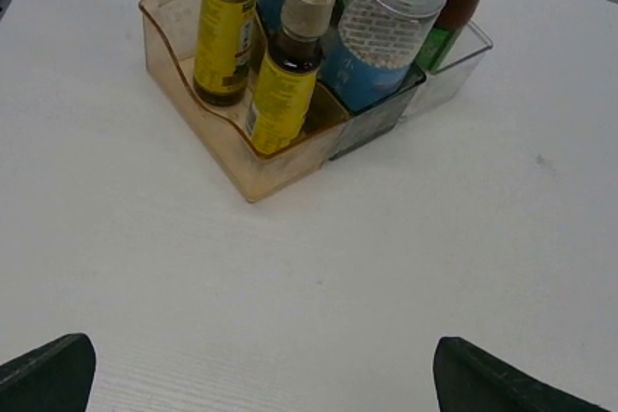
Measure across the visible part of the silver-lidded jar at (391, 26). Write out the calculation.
Actual span ≈ 5.6 cm
Opposite edges: (347, 4), (423, 42)
Span in the image = √((423 − 347)² + (42 − 4)²) = 85 px
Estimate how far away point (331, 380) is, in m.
0.388
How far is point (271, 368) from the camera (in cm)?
38.3
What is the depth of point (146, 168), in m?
0.428
